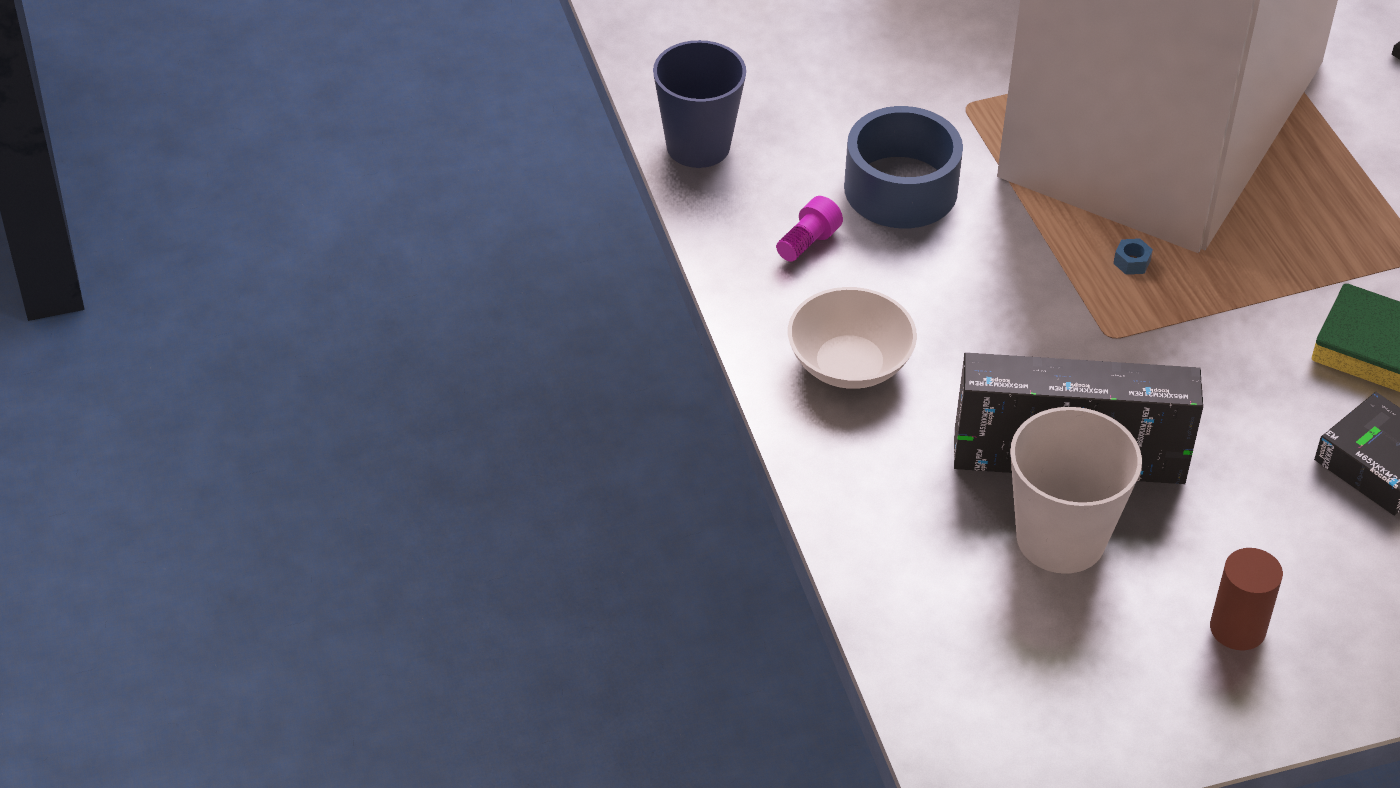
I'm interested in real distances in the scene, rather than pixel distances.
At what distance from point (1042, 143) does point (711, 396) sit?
3.094 feet

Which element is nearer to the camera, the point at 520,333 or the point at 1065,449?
the point at 1065,449

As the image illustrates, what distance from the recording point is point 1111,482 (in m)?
1.839

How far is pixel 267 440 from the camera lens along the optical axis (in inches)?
114.03

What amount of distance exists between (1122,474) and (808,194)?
40.7cm

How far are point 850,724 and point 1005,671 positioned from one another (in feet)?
2.891

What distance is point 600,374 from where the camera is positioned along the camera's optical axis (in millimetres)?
2970

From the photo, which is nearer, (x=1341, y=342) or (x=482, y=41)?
(x=1341, y=342)

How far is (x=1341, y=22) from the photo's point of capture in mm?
2252

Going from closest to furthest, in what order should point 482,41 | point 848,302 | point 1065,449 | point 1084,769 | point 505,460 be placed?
point 1084,769
point 1065,449
point 848,302
point 505,460
point 482,41

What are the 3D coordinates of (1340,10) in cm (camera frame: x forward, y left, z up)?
(226.3, -55.3, 33.1)

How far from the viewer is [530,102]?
328.0 cm

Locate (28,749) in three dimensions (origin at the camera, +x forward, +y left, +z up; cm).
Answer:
(261.7, 67.0, -35.5)

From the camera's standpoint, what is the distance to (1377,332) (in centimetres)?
196.9

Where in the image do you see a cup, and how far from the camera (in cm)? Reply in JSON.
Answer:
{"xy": [1072, 472], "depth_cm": 185.9}

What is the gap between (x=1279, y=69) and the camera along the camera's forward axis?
6.718ft

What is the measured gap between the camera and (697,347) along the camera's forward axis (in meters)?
3.000

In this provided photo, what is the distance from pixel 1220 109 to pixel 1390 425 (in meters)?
0.265

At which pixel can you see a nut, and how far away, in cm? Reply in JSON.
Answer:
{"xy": [1133, 250], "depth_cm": 205.1}
